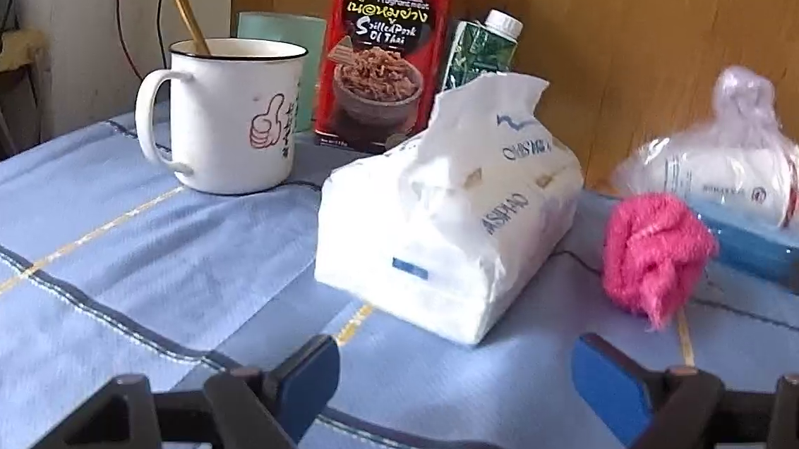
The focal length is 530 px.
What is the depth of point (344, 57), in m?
0.37
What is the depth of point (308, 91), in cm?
39.7
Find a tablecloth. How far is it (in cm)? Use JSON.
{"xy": [98, 245], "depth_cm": 21.4}
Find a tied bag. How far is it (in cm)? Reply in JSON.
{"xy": [726, 168], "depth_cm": 38.5}
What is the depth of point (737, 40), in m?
0.43
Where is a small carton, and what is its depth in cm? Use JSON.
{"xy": [483, 55], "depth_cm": 36.8}
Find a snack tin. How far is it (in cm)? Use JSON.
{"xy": [394, 34], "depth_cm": 36.3}
